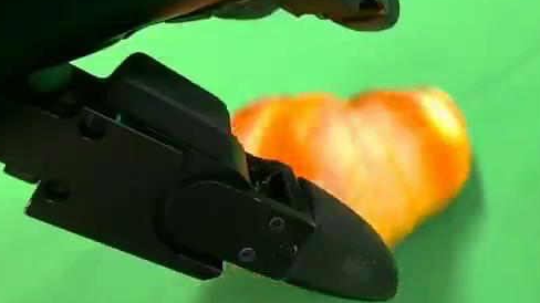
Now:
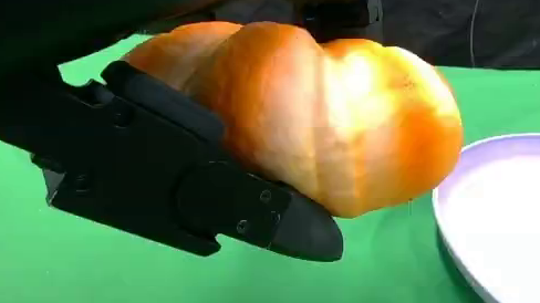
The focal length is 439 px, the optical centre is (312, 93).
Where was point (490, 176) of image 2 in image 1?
out of view
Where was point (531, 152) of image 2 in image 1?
out of view
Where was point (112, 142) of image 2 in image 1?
on the gripper
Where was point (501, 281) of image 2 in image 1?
out of view
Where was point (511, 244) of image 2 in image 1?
out of view
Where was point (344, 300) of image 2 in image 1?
out of view
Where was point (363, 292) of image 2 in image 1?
out of view
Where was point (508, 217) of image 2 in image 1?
out of view
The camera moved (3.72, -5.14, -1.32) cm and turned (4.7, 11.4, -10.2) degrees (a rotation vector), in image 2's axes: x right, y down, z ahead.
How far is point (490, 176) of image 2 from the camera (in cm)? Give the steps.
Same point in image 1: out of view, so can't triangulate
Estimated depth ≈ 28.9 cm
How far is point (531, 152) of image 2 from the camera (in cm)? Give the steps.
Same point in image 1: out of view, so can't triangulate
Estimated depth ≈ 30.6 cm
